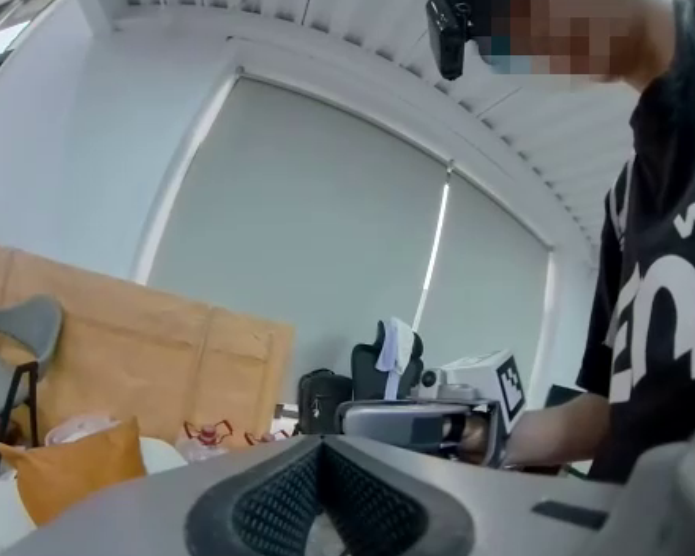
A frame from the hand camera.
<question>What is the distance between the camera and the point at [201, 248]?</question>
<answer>Roughly 46.5 in.</answer>
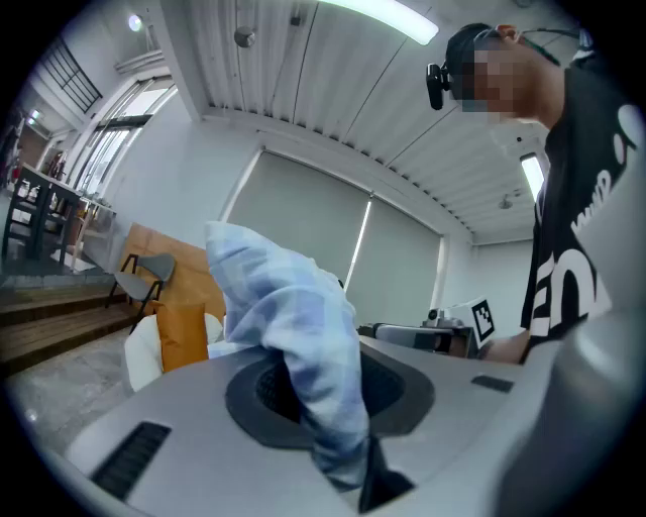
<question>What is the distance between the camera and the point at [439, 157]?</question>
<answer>Roughly 56.5 in.</answer>
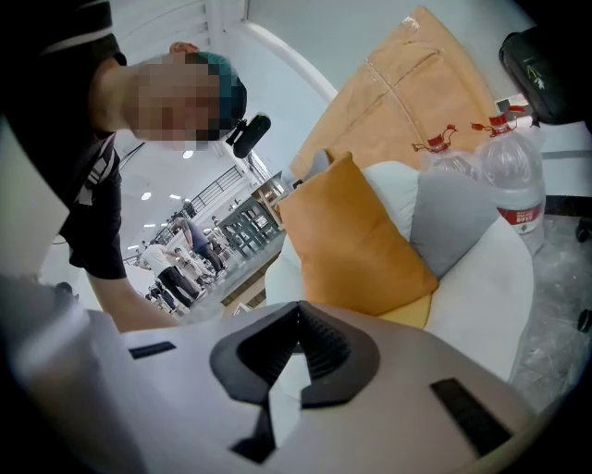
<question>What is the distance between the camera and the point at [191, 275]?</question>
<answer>Roughly 100.4 in.</answer>
